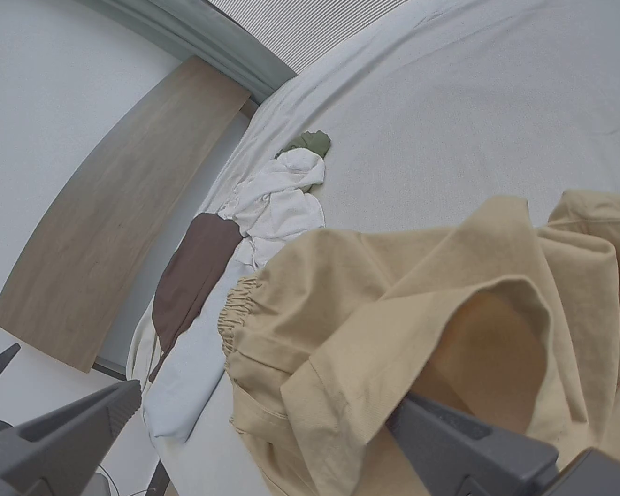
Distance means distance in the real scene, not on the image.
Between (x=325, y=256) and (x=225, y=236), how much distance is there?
304mm

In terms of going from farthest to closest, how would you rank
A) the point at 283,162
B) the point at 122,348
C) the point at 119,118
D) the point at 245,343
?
the point at 119,118 > the point at 122,348 > the point at 283,162 > the point at 245,343

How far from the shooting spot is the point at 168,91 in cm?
87.9

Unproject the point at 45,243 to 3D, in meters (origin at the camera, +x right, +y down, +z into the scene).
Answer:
(-0.836, -0.029, 0.490)

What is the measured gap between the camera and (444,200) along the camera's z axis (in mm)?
222

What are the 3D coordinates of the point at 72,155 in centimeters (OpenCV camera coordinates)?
(-86.4, -37.6, 60.9)

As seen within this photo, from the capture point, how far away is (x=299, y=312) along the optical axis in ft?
0.499

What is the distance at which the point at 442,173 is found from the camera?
237mm

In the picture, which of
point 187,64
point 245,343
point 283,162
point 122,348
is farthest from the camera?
point 187,64

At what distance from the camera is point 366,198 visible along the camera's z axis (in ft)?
0.975

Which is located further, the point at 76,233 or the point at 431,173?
the point at 76,233

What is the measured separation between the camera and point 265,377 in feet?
0.437

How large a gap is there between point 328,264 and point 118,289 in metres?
0.803

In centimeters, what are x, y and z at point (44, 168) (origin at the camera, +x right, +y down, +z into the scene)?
(-92.9, -31.6, 52.3)

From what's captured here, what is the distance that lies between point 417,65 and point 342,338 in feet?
1.550

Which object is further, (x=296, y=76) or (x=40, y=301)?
(x=296, y=76)

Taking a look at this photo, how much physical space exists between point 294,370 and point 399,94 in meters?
0.422

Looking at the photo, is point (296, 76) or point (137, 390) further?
point (296, 76)

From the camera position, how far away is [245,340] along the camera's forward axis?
5.80 inches

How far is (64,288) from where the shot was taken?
51.6 cm

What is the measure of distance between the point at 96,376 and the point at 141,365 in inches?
13.35

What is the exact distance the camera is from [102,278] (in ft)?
2.005

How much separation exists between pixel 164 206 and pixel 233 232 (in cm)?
56.4
